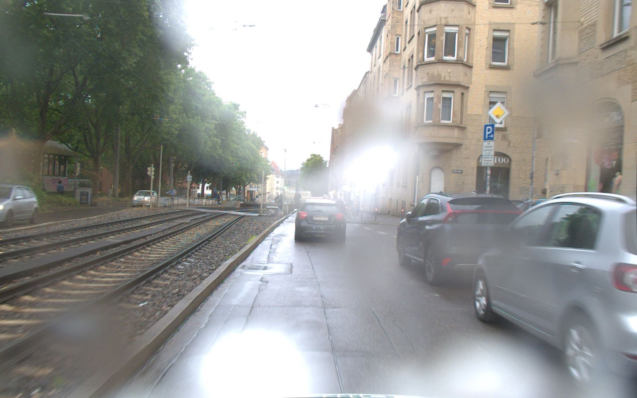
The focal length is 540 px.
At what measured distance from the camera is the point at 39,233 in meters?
16.8

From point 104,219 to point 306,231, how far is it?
1251 centimetres

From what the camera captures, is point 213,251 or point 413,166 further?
point 413,166

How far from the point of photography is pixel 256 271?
35.0 feet

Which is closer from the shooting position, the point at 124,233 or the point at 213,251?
the point at 213,251

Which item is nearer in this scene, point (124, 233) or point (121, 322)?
point (121, 322)

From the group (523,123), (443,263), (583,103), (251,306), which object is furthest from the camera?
(523,123)

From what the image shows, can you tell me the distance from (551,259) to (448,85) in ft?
87.1

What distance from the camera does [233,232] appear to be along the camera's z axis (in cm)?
2244

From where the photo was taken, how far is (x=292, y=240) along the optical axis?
17706 millimetres

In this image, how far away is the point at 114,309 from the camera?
6.84m

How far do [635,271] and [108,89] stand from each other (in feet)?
115

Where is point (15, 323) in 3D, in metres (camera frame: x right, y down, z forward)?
(-3.57, 1.41, 6.20)

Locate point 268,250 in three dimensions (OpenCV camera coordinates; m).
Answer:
(-1.52, 1.45, 14.79)

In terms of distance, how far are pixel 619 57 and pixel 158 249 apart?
12307 millimetres

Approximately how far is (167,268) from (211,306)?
10.5ft

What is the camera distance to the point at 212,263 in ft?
37.1

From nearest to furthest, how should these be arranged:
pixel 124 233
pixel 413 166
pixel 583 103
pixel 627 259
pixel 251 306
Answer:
pixel 627 259
pixel 251 306
pixel 583 103
pixel 124 233
pixel 413 166

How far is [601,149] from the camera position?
16299mm

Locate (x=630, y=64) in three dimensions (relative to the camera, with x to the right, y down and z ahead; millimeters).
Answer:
(6720, -2736, 11727)

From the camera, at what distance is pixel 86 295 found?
26.5ft

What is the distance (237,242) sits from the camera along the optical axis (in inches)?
655

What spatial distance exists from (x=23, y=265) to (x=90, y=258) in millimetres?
2401
